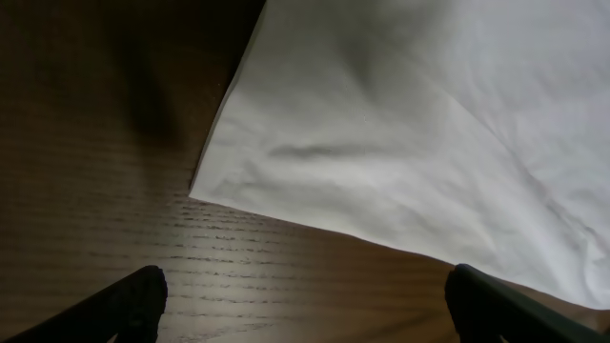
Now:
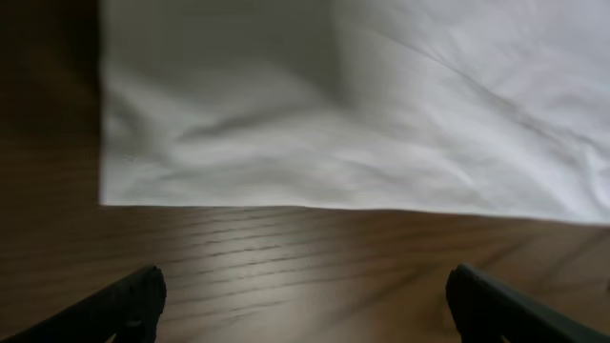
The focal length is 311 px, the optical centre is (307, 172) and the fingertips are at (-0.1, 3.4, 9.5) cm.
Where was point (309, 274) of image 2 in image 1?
[329, 298]
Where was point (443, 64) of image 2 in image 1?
[500, 141]
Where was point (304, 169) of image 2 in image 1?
[365, 204]
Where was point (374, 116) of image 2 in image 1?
[433, 171]
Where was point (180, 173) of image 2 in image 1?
[262, 184]
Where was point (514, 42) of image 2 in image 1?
[559, 137]
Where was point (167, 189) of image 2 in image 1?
[246, 195]
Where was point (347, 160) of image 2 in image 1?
[401, 204]
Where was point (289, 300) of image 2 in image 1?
[304, 318]
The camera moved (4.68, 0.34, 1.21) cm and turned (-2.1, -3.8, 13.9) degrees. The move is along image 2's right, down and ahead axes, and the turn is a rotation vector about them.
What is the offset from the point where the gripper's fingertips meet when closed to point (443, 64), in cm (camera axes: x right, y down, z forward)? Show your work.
Same point in image 1: (500, 141)
Lens distortion: small
Corrected for the turn = (500, 141) rotated by (2.1, 3.8, -13.9) degrees = (516, 77)
Shift in x = 516 - 443 = 73 px
Pixels from centre = 516 - 307 = 209 px
Depth = (focal length × move right - pixels from centre × move ahead) / shift = (311 × 4.68 - 209 × 1.21) / 73 = (1455.48 - 252.89) / 73 = 1202.59 / 73 = 16.5 cm
Right of the camera = (x - centre x) × depth / focal length = (443 - 307) × 16.5 / 311 = 7.2 cm
Down from the camera = (y - centre y) × depth / focal length = (64 - 172) × 16.5 / 311 = -5.7 cm
From the fingertips = (right, down, depth) - fingertips = (7.2, -5.7, 16.5) - (-0.1, 3.4, 9.5) = (7.3, -9.1, 7.0) cm
Is that point where the fingertips would close? no
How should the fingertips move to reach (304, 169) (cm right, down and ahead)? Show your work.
Same point in image 1: (365, 204)
Lens distortion: small
Corrected for the turn = (365, 204) rotated by (2.1, 3.8, -13.9) degrees = (391, 175)
Shift in x = 391 - 304 = 87 px
Pixels from centre = 391 - 307 = 84 px
Depth = (focal length × move right - pixels from centre × move ahead) / shift = (311 × 4.68 - 84 × 1.21) / 87 = (1455.48 - 101.64) / 87 = 1353.84 / 87 = 15.6 cm
Right of the camera = (x - centre x) × depth / focal length = (304 - 307) × 15.6 / 311 = -0.2 cm
Down from the camera = (y - centre y) × depth / focal length = (169 - 172) × 15.6 / 311 = -0.2 cm
From the fingertips = (right, down, depth) - fingertips = (-0.2, -0.2, 15.6) - (-0.1, 3.4, 9.5) = (-0.1, -3.6, 6.1) cm
Is that point where the fingertips would close? no
